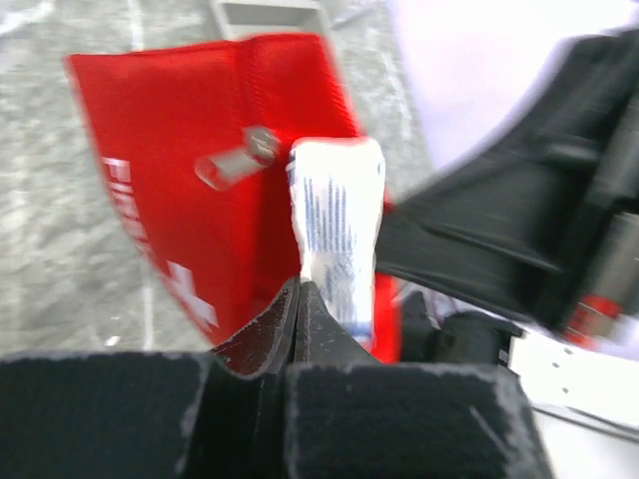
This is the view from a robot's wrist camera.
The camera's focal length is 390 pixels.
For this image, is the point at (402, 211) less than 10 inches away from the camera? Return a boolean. true
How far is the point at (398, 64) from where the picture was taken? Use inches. ~22.8 inches
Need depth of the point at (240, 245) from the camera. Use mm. ~153 millimetres
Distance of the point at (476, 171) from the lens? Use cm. ~14.1 centimetres
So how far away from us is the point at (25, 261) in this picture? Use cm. ~23.8 centimetres
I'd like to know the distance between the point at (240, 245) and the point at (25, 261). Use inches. ~6.8 inches
